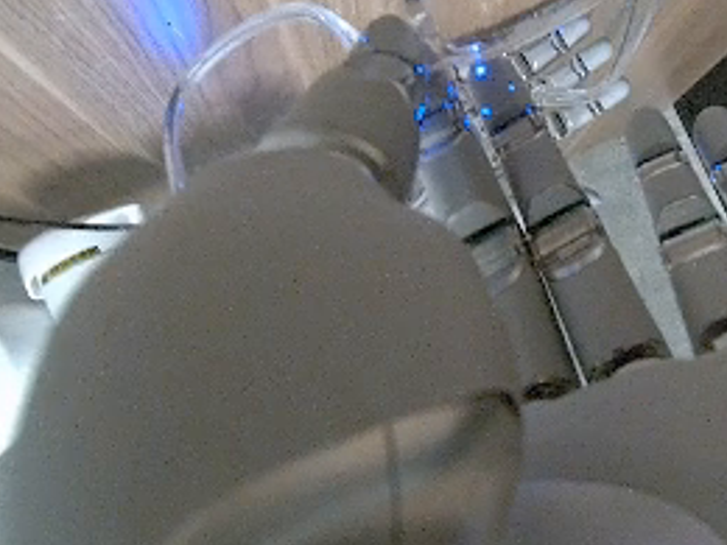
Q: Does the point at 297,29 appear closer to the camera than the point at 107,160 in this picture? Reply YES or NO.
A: YES.
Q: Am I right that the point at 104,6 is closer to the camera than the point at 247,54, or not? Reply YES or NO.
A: YES.
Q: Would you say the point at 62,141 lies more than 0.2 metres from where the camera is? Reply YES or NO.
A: YES.
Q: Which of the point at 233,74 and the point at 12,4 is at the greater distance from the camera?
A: That would be the point at 233,74.
